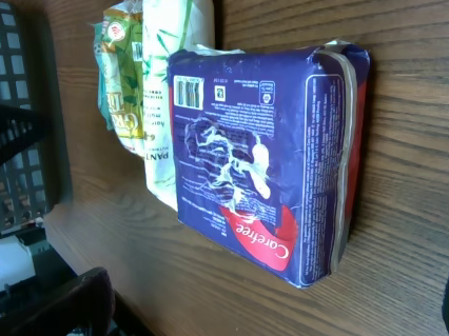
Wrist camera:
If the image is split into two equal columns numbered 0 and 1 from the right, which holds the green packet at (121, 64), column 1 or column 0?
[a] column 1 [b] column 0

a

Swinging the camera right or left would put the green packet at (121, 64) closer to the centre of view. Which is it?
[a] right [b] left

b

